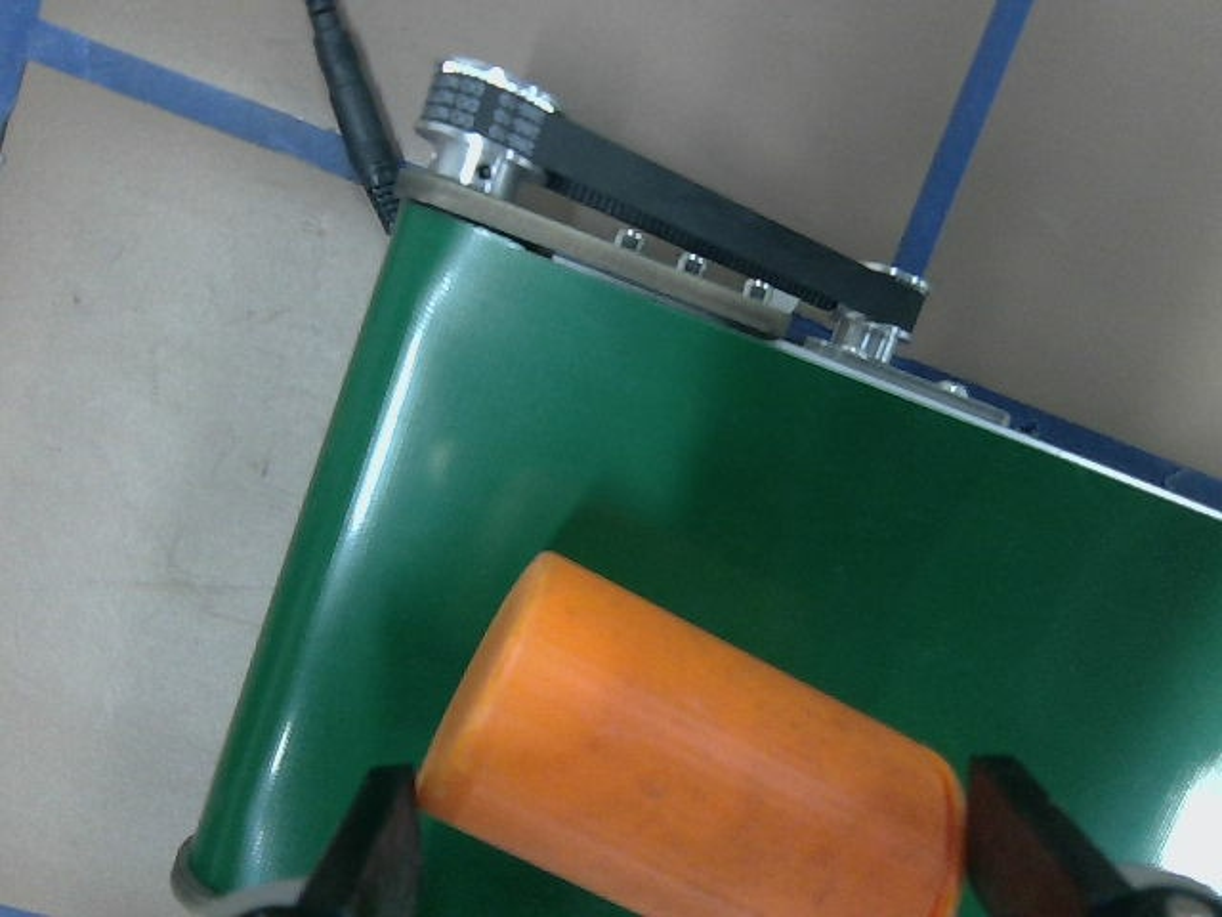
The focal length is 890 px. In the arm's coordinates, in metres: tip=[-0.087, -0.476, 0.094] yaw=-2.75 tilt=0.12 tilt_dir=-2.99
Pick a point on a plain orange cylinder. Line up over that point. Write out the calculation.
Plain orange cylinder: at (613, 746)
Where the gripper would land: (684, 779)
Error right in the picture ≈ -0.014 m
Error up in the picture ≈ 0.018 m
Picture right, in the arm's axes = (cos(yaw), sin(yaw)) = (cos(-2.75), sin(-2.75)) = (-0.924, -0.382)
Picture up, in the arm's axes = (-sin(yaw), cos(yaw)) = (0.382, -0.924)
Move = error right · picture right + error up · picture up = -0.014 · (-0.924, -0.382) + 0.018 · (0.382, -0.924) = (0.020, -0.011) m
New position = tip + move = (-0.087, -0.476) + (0.020, -0.011) = (-0.067, -0.487) m
Length of the move = √(0.020² + (-0.011)²) = 0.023 m
Lined up already (within 0.02 m)? 0.023 ≥ 0.02, so no
